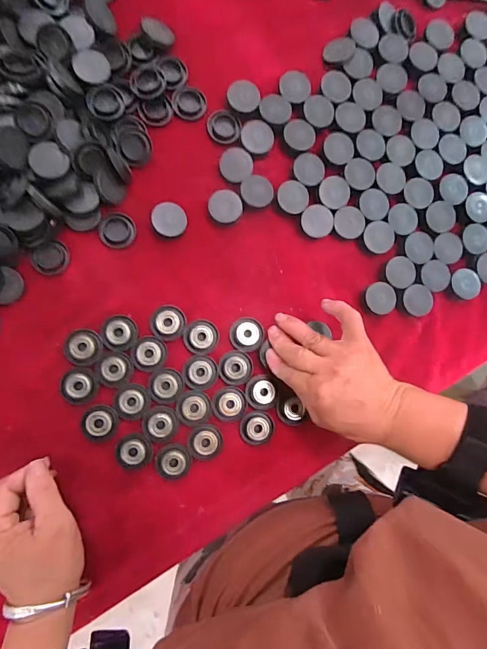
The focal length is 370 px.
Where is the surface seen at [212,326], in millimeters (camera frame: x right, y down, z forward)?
(-30, 3, 361)

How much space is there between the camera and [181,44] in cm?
38.5

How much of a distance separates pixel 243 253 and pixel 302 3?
280mm

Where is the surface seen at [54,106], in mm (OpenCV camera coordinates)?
(-163, -188, 330)

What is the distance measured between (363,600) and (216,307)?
0.26 metres

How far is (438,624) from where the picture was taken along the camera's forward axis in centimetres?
16.6

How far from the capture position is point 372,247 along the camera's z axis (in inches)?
14.94

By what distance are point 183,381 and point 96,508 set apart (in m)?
0.13

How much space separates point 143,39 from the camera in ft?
1.22

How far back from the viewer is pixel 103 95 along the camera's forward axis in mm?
359

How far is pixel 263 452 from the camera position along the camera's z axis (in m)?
0.36

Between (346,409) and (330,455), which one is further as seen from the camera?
(330,455)

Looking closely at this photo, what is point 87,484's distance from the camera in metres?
0.33

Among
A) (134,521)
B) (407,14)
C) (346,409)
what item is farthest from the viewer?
(407,14)

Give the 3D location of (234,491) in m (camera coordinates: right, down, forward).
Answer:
(-0.008, 0.160, 0.353)

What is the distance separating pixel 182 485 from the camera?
0.35 metres

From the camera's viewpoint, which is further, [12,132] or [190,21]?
[190,21]

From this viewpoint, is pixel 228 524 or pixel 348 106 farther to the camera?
pixel 348 106

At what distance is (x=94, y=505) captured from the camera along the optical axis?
0.33m

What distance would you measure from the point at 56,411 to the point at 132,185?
22.0 centimetres

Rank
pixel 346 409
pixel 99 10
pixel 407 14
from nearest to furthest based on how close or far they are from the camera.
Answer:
pixel 346 409
pixel 99 10
pixel 407 14

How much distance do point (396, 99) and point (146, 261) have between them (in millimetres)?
312

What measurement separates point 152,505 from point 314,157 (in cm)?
37.0
